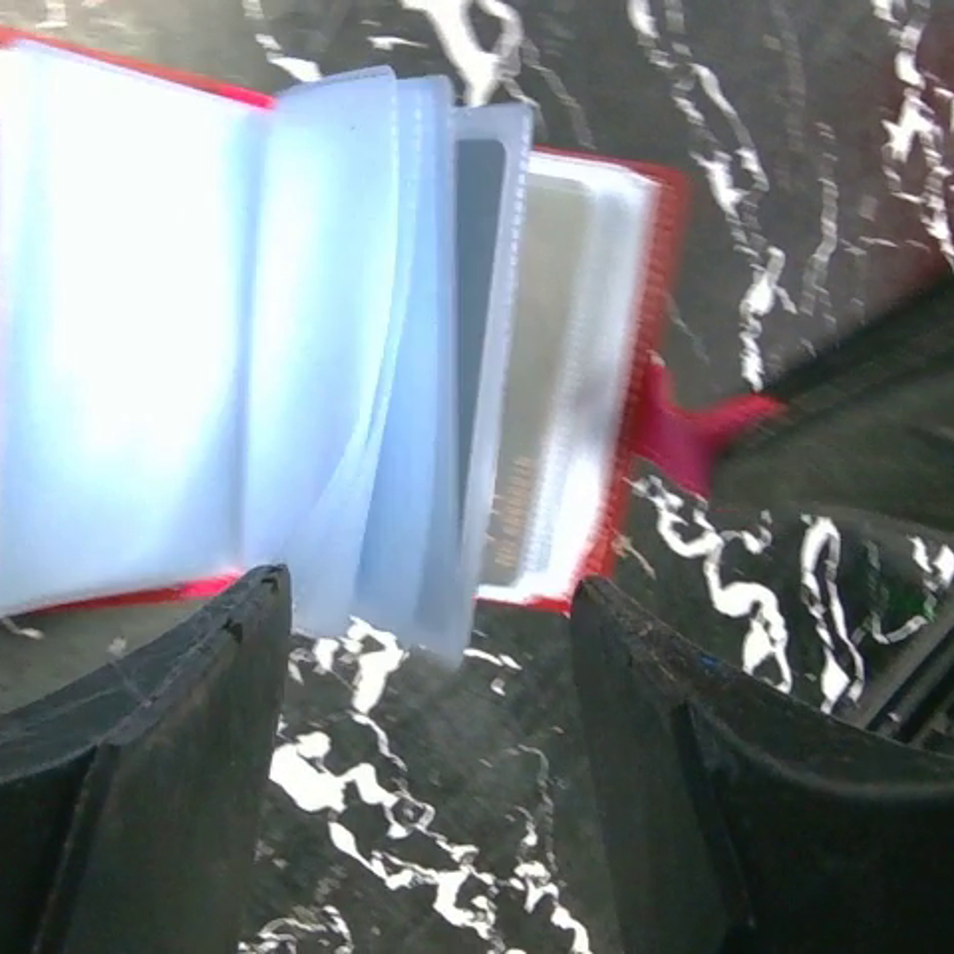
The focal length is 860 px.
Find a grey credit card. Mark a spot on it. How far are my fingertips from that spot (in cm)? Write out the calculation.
Where the fingertips would meet: at (425, 587), depth ≈ 14.9 cm
Grey credit card: at (557, 199), depth ≈ 17.2 cm
Ahead = object depth − fingertip depth = 17.2 − 14.9 = 2.3 cm
Right of the fingertips ≈ 2.6 cm
Down from the fingertips ≈ -7.5 cm
Total distance = √(ahead² + right² + down²) = √(2.3² + 2.6² + (-7.5)²) = 8.3 cm
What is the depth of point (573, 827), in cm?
28.5
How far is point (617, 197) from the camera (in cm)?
17.4
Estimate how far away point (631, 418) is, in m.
0.176
